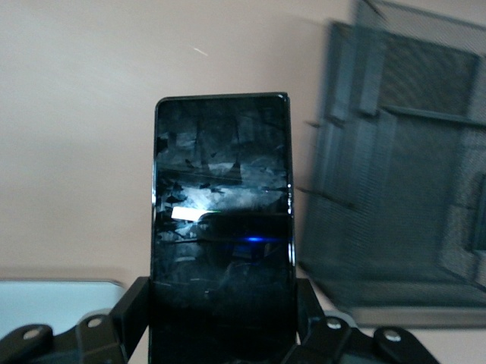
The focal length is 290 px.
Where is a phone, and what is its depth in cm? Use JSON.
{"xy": [223, 262], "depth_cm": 14.7}
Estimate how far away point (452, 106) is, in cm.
43.3
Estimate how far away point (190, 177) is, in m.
0.15
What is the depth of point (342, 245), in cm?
31.3
